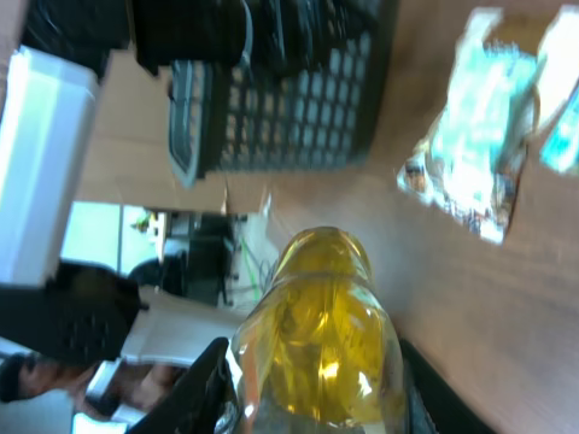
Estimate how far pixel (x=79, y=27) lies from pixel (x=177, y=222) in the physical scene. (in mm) 4121 mm
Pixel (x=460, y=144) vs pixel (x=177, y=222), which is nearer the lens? pixel (x=460, y=144)
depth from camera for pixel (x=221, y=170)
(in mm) 530 mm
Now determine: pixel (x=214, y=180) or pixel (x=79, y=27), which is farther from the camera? pixel (x=214, y=180)
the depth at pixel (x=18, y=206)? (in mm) 328 mm
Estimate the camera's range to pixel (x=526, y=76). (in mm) 343 mm
